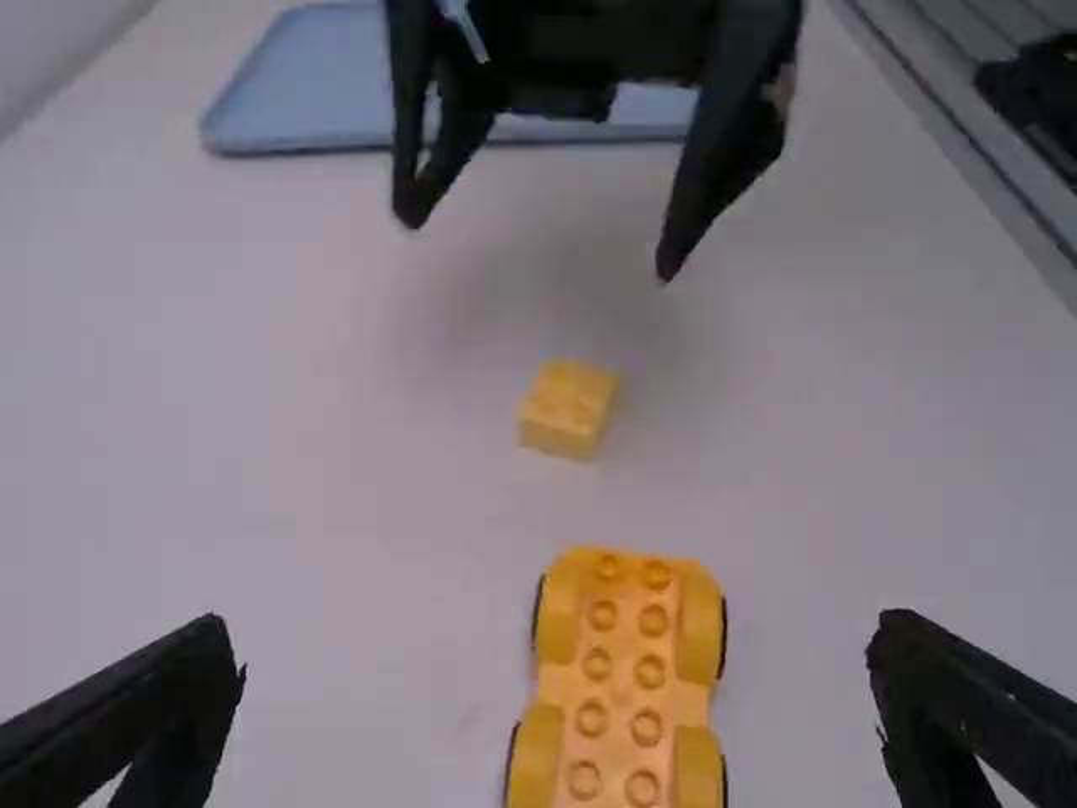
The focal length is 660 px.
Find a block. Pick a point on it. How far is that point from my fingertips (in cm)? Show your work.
Where the fingertips would meet: pixel (556, 649), depth ≈ 9.5 cm
Block: pixel (567, 409), depth ≈ 27.1 cm
Ahead = object depth − fingertip depth = 27.1 − 9.5 = 17.6 cm
Right of the fingertips ≈ 0.6 cm
Down from the fingertips ≈ -3.5 cm
Straight-line distance = √(ahead² + right² + down²) = √(17.6² + 0.6² + (-3.5)²) = 18.0 cm
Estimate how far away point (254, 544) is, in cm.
25.5
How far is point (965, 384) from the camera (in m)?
0.298
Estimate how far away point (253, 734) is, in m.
0.209
